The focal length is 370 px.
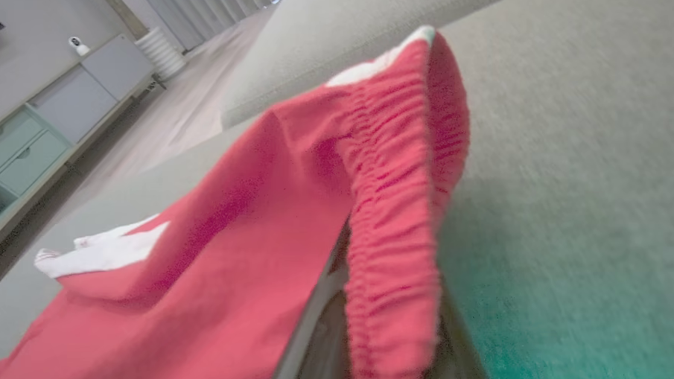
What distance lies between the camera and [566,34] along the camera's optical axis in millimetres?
184

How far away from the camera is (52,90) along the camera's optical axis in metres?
2.246

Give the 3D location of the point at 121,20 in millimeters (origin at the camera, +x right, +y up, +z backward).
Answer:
(-1820, 1432, -3264)

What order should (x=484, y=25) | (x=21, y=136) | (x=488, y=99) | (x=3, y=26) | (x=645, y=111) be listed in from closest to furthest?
(x=645, y=111) → (x=488, y=99) → (x=484, y=25) → (x=21, y=136) → (x=3, y=26)

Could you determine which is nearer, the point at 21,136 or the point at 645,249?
the point at 645,249

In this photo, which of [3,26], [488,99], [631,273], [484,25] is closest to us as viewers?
[631,273]

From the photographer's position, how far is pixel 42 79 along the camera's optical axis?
2552mm

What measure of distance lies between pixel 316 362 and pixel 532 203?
3.92 inches

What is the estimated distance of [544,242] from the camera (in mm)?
114

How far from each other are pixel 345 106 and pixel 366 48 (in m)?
0.425

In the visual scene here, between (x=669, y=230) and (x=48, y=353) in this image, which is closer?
(x=669, y=230)

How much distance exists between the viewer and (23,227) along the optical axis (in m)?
2.209

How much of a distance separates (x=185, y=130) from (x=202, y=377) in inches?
76.92

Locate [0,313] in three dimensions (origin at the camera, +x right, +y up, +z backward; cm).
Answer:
(-31.2, -11.5, -36.2)

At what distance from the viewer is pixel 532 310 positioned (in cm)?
10.3

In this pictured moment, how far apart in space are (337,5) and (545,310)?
0.571m

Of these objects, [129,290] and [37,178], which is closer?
[129,290]

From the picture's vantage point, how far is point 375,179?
87 millimetres

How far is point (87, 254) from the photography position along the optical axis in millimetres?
243

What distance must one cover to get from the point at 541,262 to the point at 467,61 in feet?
0.487

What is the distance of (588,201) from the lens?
114 millimetres

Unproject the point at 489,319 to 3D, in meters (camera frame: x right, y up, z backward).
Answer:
(0.047, -0.040, -0.108)

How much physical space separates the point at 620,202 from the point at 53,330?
28.9cm
